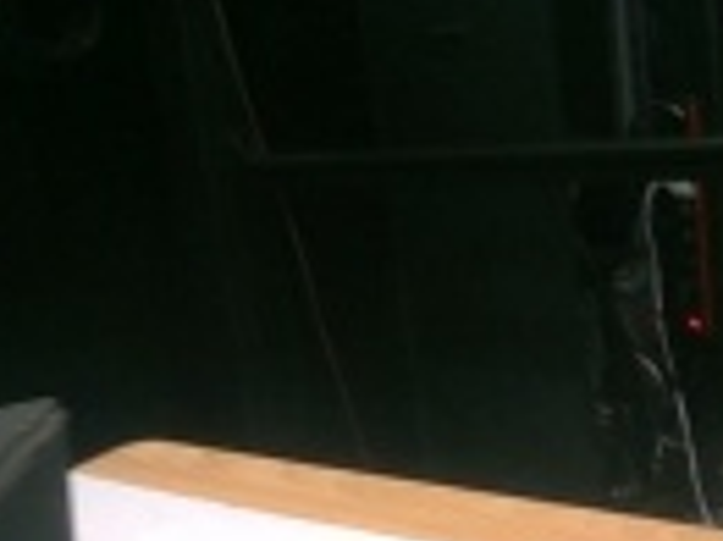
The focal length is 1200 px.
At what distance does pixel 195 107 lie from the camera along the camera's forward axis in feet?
4.395

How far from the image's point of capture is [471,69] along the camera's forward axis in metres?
1.721

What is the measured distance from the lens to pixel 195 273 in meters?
1.398

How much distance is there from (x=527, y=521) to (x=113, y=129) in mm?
861

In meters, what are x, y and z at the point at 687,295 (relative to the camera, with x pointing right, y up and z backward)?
(0.594, -0.048, -2.181)

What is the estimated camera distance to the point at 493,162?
4.282 ft

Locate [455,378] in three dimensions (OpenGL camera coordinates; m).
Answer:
(0.143, -0.165, -1.810)

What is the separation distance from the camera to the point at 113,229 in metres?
1.329

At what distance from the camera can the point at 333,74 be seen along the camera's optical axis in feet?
4.877

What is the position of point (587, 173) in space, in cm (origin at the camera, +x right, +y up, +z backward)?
(23.2, 9.7, -124.1)

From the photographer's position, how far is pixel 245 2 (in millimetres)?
1440

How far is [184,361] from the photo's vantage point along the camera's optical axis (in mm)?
1424

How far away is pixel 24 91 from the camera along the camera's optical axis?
1.226 meters
